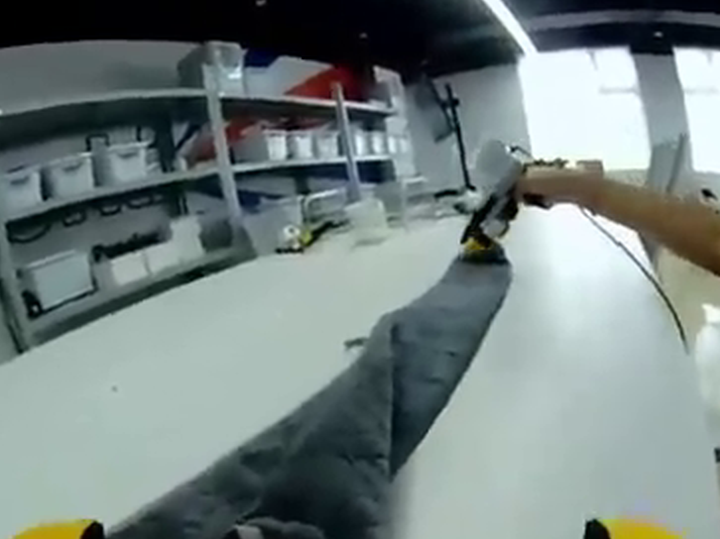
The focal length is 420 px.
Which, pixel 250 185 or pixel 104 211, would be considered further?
pixel 250 185

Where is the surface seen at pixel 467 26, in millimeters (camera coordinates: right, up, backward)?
(1468, 3402, -4977)

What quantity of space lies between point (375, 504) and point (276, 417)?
6.38 inches

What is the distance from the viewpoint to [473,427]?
27.1cm

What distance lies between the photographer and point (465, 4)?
13.920 feet

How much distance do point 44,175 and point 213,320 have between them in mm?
1972

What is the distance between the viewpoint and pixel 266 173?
12.751ft

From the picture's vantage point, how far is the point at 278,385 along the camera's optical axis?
1.284 feet

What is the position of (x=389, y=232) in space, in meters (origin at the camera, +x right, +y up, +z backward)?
(0.102, 0.128, -1.452)

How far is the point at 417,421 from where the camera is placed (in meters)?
0.283

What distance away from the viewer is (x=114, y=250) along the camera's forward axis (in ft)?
8.382

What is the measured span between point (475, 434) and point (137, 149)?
2538 millimetres

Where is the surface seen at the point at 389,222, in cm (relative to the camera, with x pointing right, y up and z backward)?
(10.1, 16.0, -142.8)

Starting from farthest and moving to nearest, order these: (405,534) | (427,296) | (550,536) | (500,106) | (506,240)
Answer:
(500,106)
(506,240)
(427,296)
(405,534)
(550,536)

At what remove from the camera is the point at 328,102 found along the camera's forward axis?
368.3 cm

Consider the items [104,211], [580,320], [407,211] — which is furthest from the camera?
[104,211]

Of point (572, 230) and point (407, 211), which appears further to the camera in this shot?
point (407, 211)

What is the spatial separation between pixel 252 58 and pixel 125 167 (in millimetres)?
2325

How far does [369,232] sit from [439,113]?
126.9 cm

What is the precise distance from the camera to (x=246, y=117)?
3.597m

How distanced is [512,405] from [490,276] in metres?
0.333

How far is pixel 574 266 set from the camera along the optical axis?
672mm
